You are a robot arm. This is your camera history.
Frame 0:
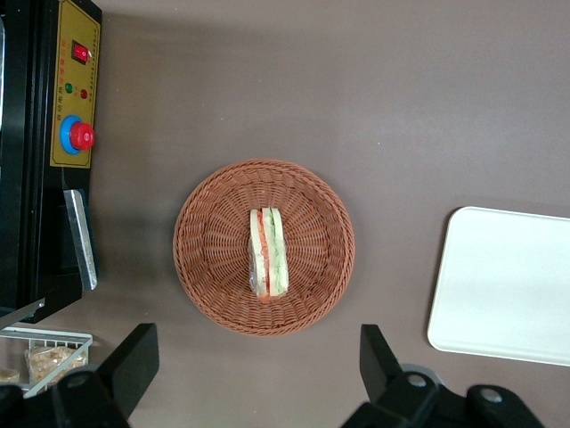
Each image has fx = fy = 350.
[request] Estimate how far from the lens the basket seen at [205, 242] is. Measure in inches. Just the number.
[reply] 23.6
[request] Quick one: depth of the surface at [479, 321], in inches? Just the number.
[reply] 24.2
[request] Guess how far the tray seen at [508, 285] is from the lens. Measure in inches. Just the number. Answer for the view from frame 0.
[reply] 23.8
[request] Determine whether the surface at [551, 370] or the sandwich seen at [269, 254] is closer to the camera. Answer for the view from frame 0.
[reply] sandwich seen at [269, 254]
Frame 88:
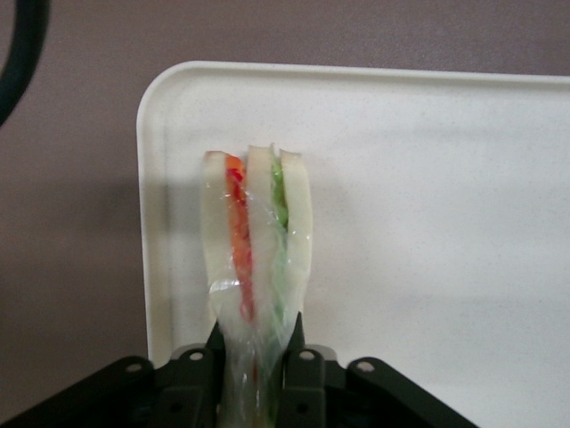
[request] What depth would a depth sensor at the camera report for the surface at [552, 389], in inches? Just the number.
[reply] 8.3
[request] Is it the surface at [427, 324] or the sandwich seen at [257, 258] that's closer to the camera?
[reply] sandwich seen at [257, 258]
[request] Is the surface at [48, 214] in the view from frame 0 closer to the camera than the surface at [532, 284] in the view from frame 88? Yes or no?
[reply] no
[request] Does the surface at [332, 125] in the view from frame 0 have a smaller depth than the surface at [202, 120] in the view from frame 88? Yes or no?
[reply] no
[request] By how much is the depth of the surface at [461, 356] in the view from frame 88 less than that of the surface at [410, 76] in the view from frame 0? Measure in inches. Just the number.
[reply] 13.9
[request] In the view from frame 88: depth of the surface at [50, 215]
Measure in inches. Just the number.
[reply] 8.1
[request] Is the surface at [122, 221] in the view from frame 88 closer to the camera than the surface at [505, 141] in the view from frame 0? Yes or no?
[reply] yes
